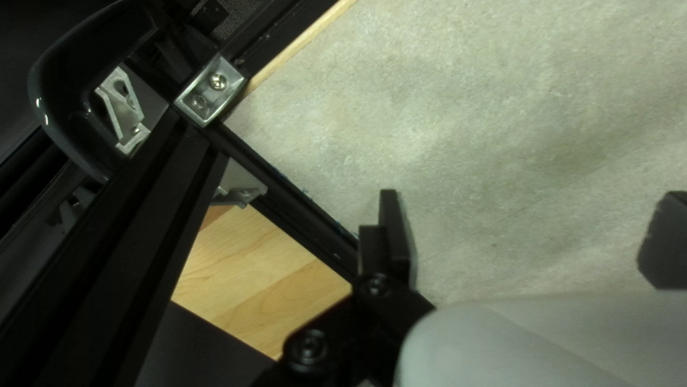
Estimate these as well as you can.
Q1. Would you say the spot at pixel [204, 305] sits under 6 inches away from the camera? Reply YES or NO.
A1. NO

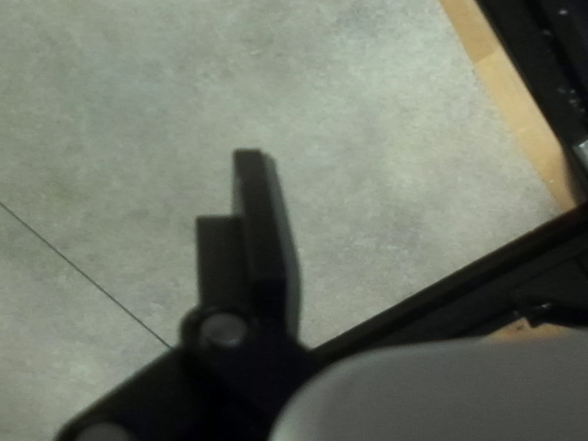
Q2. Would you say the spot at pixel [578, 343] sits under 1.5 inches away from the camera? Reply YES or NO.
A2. NO

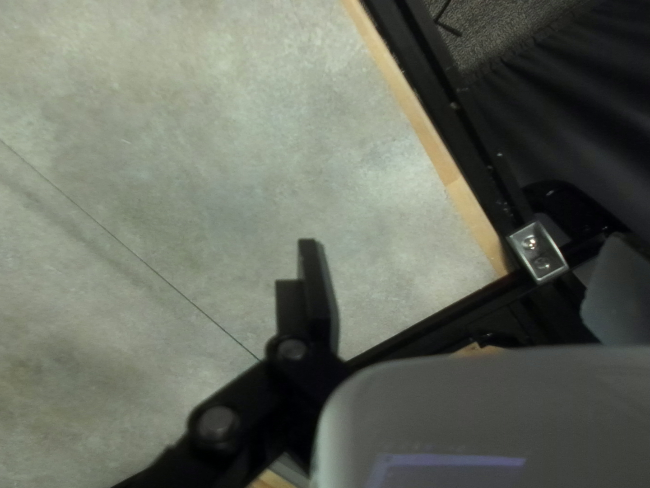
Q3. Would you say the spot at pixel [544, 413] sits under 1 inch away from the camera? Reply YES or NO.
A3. NO

